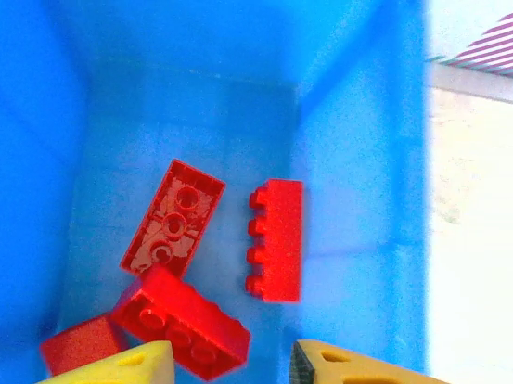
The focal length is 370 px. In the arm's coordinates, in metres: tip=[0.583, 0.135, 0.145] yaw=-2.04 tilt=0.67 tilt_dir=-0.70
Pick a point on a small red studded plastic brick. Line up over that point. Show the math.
Small red studded plastic brick: pixel (96, 339)
Spot straight below the gripper: (201, 331)
Error right in the picture ≈ -0.047 m
Error up in the picture ≈ -0.004 m
Picture right, in the arm's axes = (cos(yaw), sin(yaw)) = (cos(-2.04), sin(-2.04)) = (-0.452, -0.892)
Picture up, in the arm's axes = (-sin(yaw), cos(yaw)) = (0.892, -0.452)
Move = error right · picture right + error up · picture up = -0.047 · (-0.452, -0.892) + (-0.004) · (0.892, -0.452) = (0.018, 0.044) m
New position = tip + move = (0.583, 0.135) + (0.018, 0.044) = (0.601, 0.179) m
Distance to move = √(0.018² + 0.044²) = 0.048 m
Lined up already (within 0.02 m)? 0.048 ≥ 0.02, so no
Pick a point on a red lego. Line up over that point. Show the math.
Red lego: pixel (173, 226)
Spot straight below the gripper: (201, 331)
Error right in the picture ≈ -0.014 m
Error up in the picture ≈ 0.051 m
Picture right, in the arm's axes = (cos(yaw), sin(yaw)) = (cos(-2.04), sin(-2.04)) = (-0.452, -0.892)
Picture up, in the arm's axes = (-sin(yaw), cos(yaw)) = (0.892, -0.452)
Move = error right · picture right + error up · picture up = -0.014 · (-0.452, -0.892) + 0.051 · (0.892, -0.452) = (0.052, -0.011) m
New position = tip + move = (0.583, 0.135) + (0.052, -0.011) = (0.635, 0.124) m
Distance to move = √(0.052² + (-0.011)²) = 0.053 m
Lined up already (within 0.02 m)? 0.053 ≥ 0.02, so no
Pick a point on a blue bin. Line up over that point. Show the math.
Blue bin: pixel (70, 101)
Spot straight below the gripper: (201, 331)
Error right in the picture ≈ -0.067 m
Error up in the picture ≈ 0.113 m
Picture right, in the arm's axes = (cos(yaw), sin(yaw)) = (cos(-2.04), sin(-2.04)) = (-0.452, -0.892)
Picture up, in the arm's axes = (-sin(yaw), cos(yaw)) = (0.892, -0.452)
Move = error right · picture right + error up · picture up = -0.067 · (-0.452, -0.892) + 0.113 · (0.892, -0.452) = (0.131, 0.009) m
New position = tip + move = (0.583, 0.135) + (0.131, 0.009) = (0.714, 0.144) m
Distance to move = √(0.131² + 0.009²) = 0.131 m
Lined up already (within 0.02 m)? 0.131 ≥ 0.02, so no
